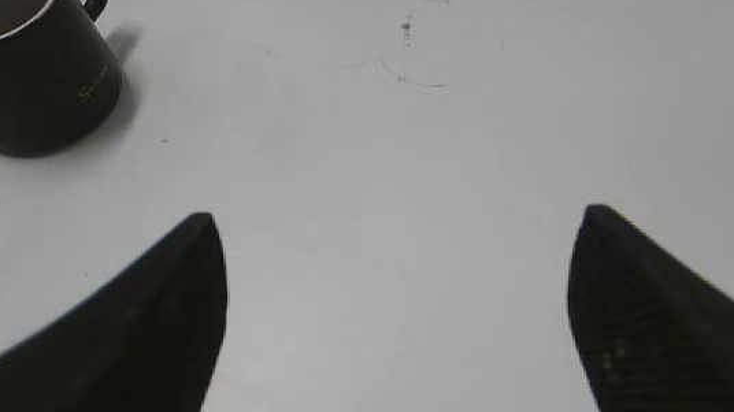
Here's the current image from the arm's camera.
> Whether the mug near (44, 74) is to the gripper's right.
No
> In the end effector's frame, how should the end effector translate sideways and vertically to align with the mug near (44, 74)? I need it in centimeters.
Move the gripper 18.6 centimeters to the left and 5.2 centimeters down.
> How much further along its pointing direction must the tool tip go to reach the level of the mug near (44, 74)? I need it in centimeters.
About 24.5 centimeters, forward only.
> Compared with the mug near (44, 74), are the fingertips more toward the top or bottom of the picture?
The fingertips are nearer the bottom of the picture than the mug near (44, 74).
